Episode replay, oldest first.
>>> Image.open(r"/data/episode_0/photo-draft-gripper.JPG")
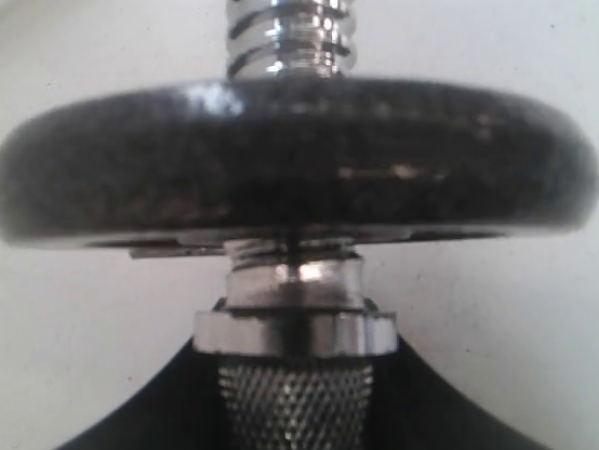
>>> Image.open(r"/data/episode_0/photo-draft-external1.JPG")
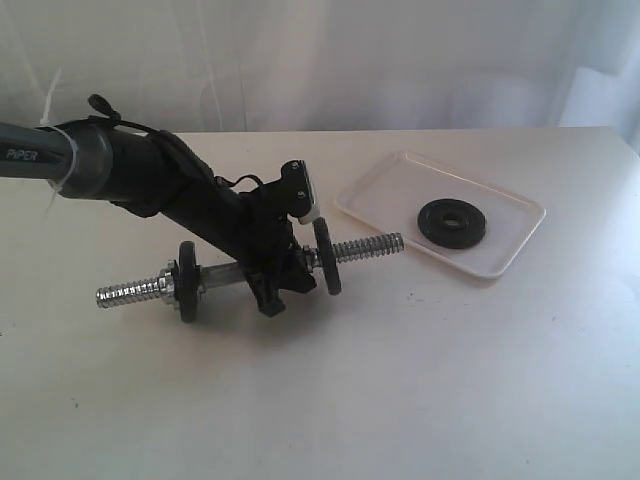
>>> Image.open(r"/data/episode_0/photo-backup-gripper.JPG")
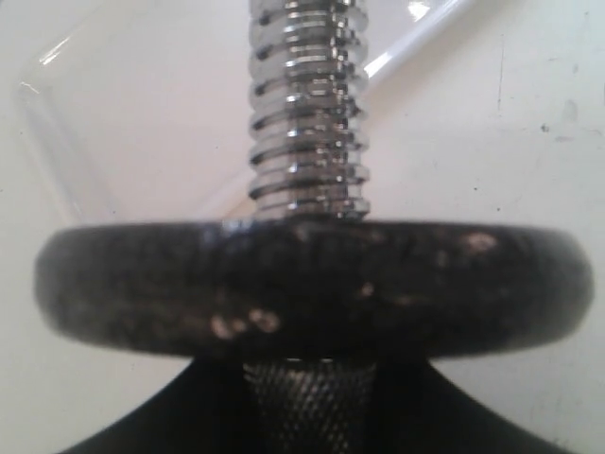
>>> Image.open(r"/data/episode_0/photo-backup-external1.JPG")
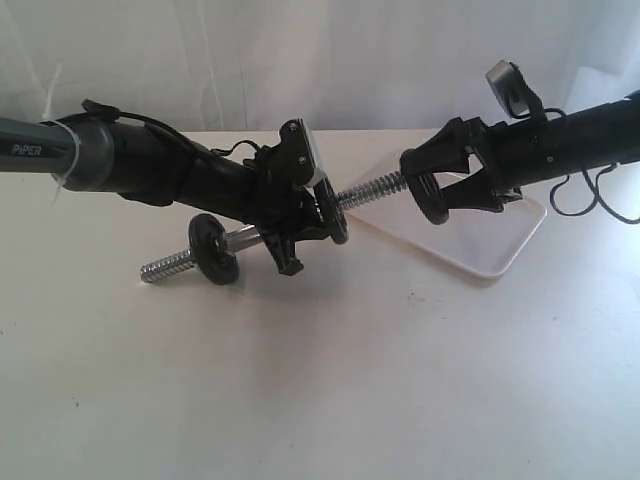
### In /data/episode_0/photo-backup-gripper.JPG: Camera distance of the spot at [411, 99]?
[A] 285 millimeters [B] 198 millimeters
B

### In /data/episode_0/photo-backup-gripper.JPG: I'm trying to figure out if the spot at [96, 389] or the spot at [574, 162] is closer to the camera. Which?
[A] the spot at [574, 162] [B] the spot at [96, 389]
A

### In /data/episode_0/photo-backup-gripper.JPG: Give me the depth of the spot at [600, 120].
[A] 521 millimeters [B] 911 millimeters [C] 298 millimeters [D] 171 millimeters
D

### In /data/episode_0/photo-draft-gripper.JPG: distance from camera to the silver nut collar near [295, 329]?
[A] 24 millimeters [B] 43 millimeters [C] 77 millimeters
C

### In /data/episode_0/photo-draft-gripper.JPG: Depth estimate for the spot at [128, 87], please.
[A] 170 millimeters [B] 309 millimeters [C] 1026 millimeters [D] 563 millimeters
A

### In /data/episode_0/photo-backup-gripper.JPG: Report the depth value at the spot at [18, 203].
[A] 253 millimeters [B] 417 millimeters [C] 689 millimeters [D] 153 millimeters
A

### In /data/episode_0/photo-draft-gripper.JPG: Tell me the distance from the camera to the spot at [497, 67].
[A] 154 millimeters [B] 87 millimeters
A

